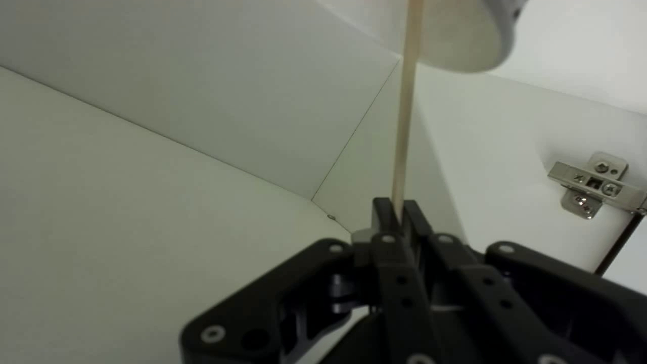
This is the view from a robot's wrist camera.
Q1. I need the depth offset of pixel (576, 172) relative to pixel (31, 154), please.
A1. Looks like 102 millimetres.

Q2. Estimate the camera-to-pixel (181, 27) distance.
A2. Close to 319 millimetres.

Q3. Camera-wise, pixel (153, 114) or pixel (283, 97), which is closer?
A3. Pixel (153, 114) is the nearer one.

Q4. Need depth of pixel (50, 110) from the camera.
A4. 254 millimetres from the camera.

